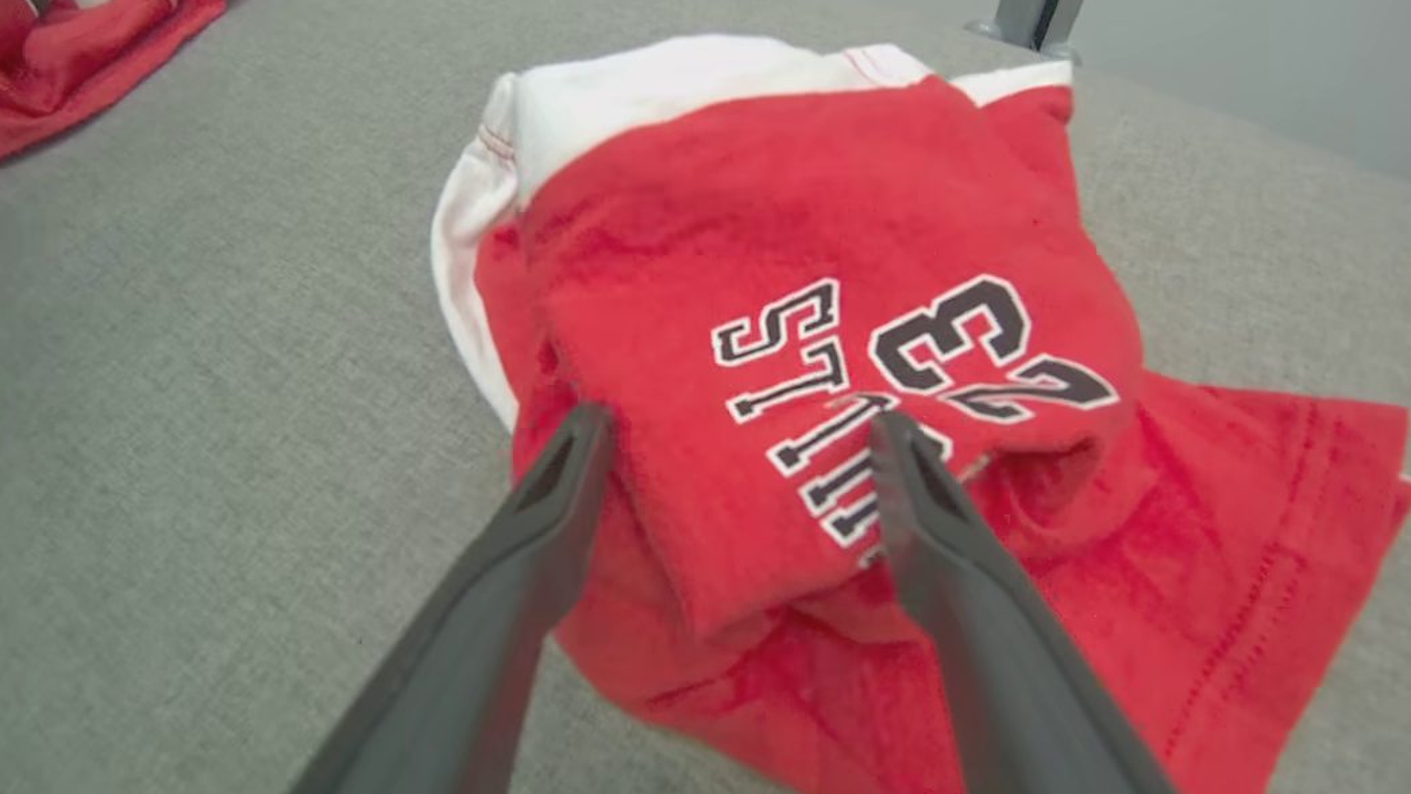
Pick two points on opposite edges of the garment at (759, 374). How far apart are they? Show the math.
True size ≈ 21.1 cm
Edges: (433, 235), (1350, 625)
Size in pixels = √((1350 - 433)² + (625 - 235)²) = 996 px
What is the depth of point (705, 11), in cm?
29.6
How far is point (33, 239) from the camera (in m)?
0.199
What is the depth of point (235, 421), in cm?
16.1
